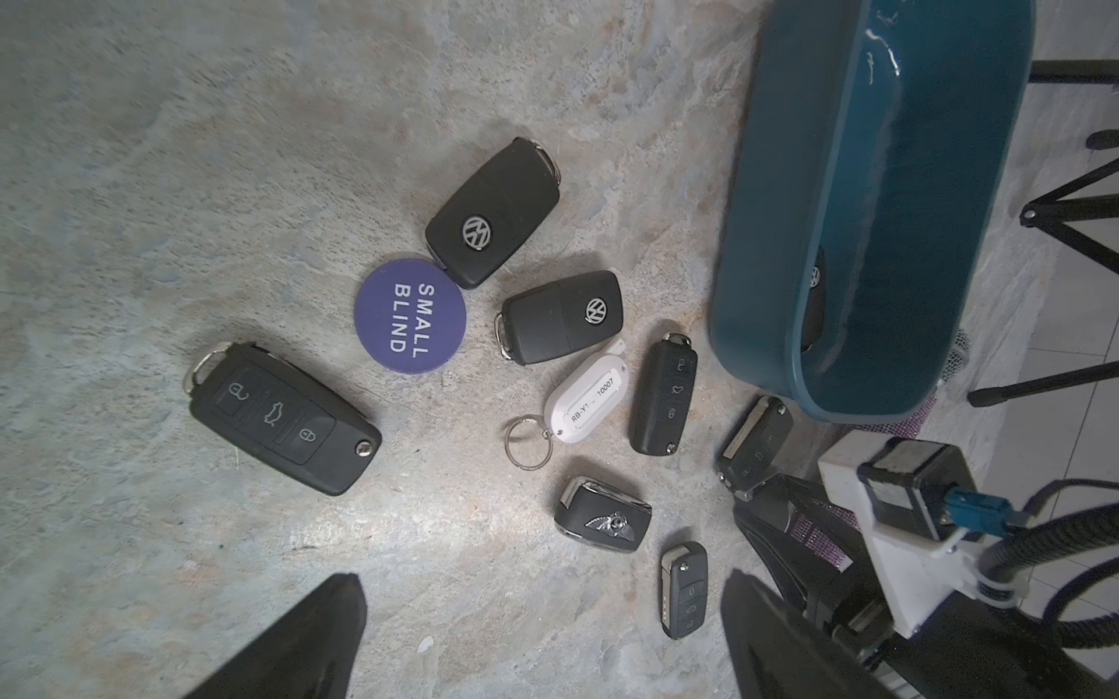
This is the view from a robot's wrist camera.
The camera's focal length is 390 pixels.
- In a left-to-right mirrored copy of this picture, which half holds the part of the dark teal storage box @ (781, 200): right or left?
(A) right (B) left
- (B)
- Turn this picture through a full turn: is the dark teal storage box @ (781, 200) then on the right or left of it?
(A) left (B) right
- (B)
